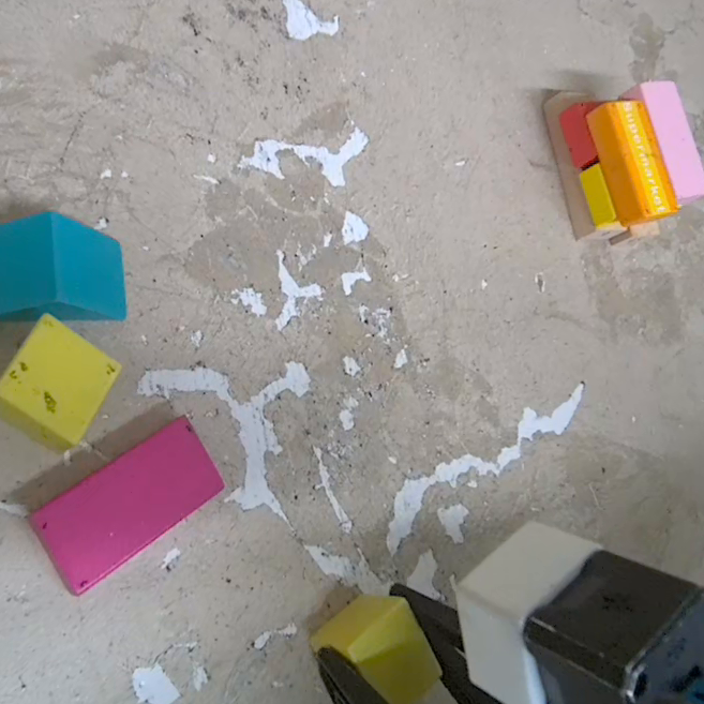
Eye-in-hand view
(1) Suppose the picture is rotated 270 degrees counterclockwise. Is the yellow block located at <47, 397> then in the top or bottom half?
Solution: Top
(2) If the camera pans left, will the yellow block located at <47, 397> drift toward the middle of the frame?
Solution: Yes
